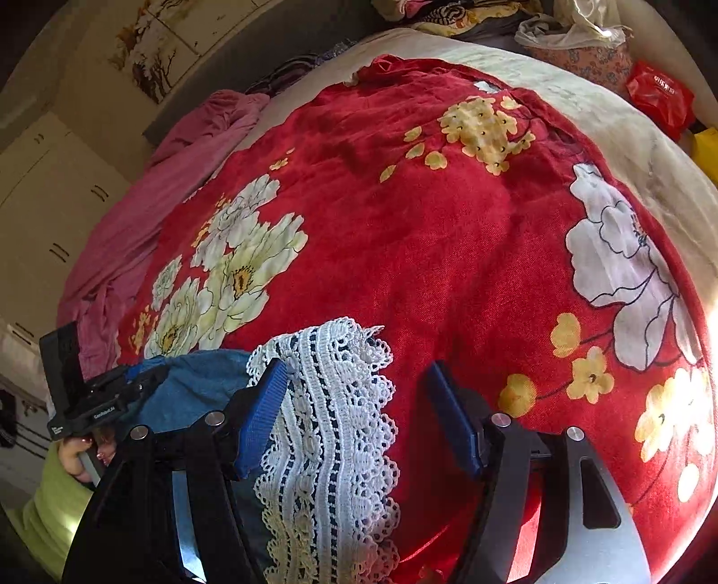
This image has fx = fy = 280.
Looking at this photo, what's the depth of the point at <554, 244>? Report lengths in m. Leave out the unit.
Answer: 0.104
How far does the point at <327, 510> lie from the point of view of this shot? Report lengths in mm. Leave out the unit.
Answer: 78
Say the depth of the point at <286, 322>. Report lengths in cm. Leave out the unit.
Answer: 17.4
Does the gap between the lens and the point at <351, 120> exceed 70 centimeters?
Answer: no
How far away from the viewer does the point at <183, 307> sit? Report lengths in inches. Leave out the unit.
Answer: 11.9
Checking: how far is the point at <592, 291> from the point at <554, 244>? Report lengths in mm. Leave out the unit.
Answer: 30
